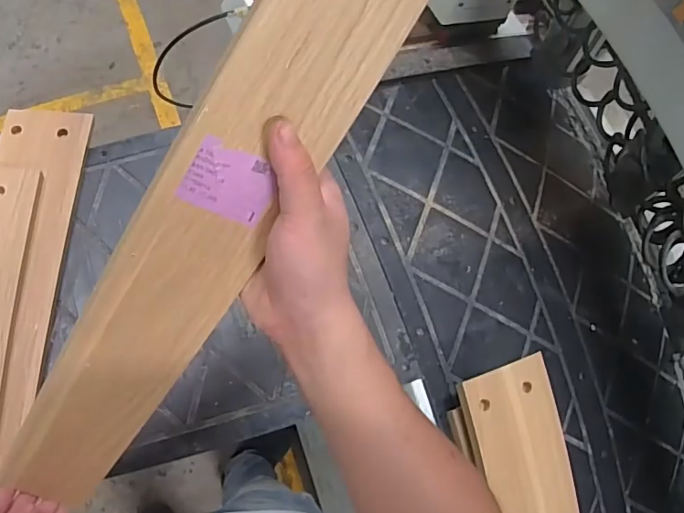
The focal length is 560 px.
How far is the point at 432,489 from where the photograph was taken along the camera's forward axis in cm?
32.8

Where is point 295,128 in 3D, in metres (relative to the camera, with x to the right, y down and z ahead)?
(-0.023, -0.067, 0.293)

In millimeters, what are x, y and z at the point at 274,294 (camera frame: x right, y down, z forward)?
(-38, 21, 317)

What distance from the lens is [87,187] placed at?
0.622 meters

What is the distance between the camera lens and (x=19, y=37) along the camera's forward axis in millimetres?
1517

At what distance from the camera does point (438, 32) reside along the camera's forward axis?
0.873 metres

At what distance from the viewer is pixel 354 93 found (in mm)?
295

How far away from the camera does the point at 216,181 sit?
29.6cm

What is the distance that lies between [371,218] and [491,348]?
8.89 inches

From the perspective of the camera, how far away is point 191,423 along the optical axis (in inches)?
22.41

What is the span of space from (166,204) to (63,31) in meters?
1.694

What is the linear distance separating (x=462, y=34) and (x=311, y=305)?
751 millimetres

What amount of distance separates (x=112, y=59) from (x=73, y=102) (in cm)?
21.6

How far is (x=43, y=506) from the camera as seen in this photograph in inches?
15.23

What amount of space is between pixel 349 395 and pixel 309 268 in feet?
0.275

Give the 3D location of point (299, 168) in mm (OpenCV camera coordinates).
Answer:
(-21, -45, 286)

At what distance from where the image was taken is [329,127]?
30.1 cm
